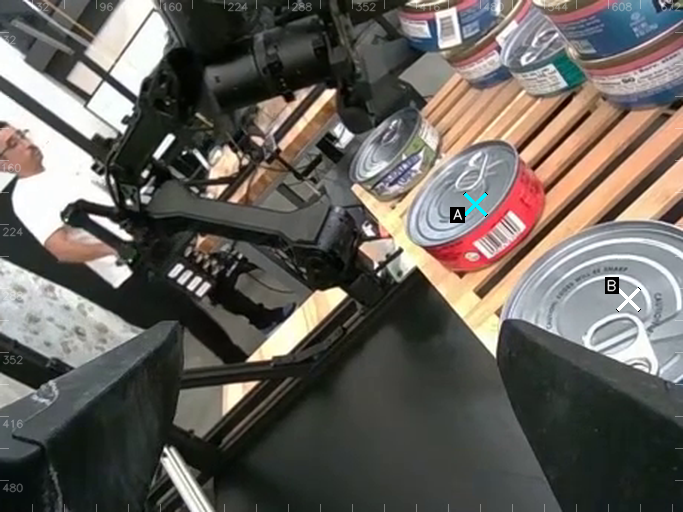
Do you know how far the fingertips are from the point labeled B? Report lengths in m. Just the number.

0.139

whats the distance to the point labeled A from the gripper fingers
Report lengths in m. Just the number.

0.216

